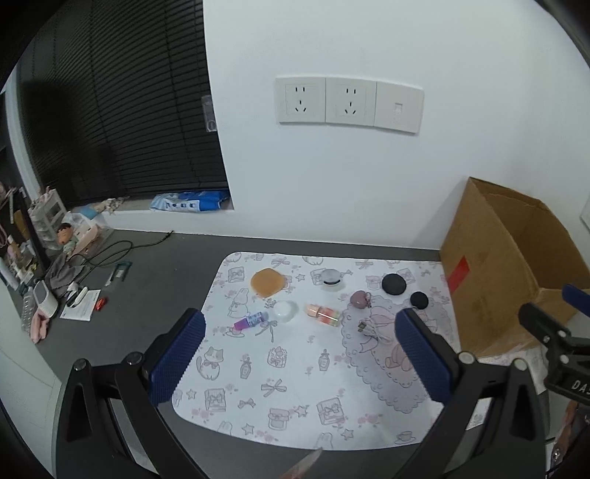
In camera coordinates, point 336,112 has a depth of 337 mm.
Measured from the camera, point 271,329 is 388 mm away.
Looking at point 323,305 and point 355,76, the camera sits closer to point 355,76.
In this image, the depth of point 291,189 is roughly 462 mm.
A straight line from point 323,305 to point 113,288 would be 553 mm long.
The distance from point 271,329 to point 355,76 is 462 mm.
